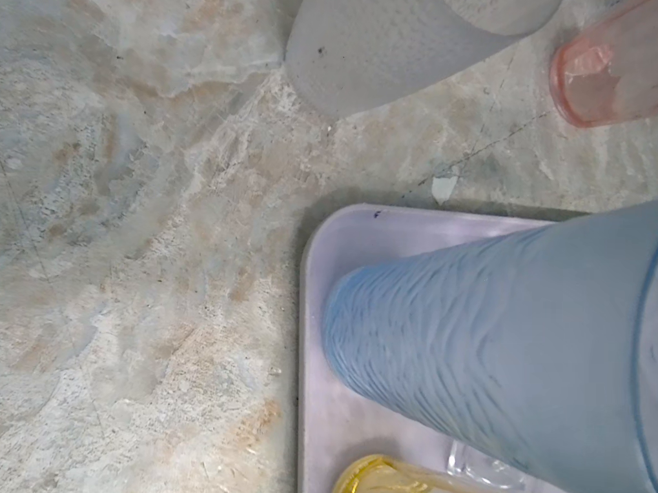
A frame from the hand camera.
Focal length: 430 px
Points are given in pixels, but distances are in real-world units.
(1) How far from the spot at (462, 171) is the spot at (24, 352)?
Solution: 26 cm.
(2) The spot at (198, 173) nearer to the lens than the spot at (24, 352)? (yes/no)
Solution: No.
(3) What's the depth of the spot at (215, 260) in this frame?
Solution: 21 cm.
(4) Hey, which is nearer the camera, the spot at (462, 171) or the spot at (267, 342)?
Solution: The spot at (267, 342).
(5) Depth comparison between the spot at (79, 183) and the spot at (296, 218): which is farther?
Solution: The spot at (296, 218).
